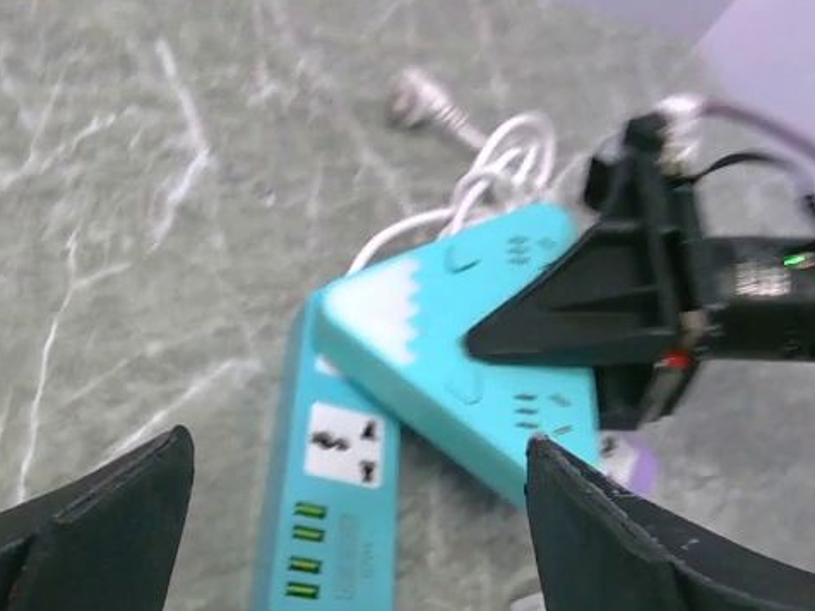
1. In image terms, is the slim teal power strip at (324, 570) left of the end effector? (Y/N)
Y.
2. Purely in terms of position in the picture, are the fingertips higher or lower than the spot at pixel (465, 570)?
Higher.
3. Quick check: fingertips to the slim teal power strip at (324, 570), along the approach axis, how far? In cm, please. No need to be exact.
2 cm.
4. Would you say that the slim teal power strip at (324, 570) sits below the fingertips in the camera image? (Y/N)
Y.
